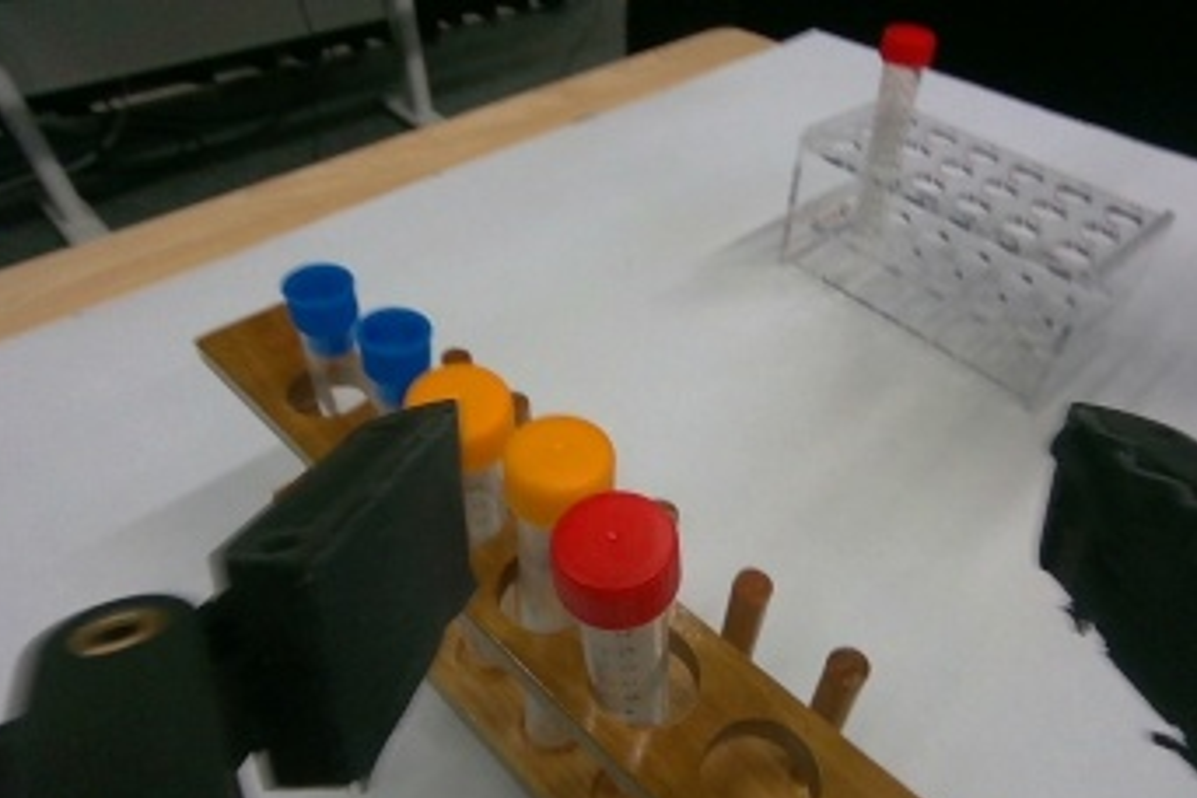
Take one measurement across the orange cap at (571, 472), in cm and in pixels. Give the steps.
Physical size ≈ 2.0 cm
Edge pixels: (505, 472), (614, 472)
Size in pixels = 614 - 505 = 109 px
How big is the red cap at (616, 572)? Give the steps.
Physical size ≈ 2.3 cm
Edge pixels: (616, 491), (616, 628)
Size in pixels = 628 - 491 = 137 px
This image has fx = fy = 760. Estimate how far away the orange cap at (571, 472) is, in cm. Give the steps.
Depth = focal length * physical size / size in pixels = 760 * 2.0 / 109 = 13.9 cm
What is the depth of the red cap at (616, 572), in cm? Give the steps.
Depth = focal length * physical size / size in pixels = 760 * 2.3 / 137 = 12.8 cm
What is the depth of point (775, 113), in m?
0.552
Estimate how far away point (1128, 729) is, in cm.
24.0
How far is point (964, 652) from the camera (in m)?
0.256
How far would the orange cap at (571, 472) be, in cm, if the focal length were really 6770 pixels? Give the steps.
Depth = focal length * physical size / size in pixels = 6770 * 2.0 / 109 = 124.2 cm
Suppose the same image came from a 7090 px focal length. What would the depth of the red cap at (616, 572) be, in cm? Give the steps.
Depth = focal length * physical size / size in pixels = 7090 * 2.3 / 137 = 119.0 cm
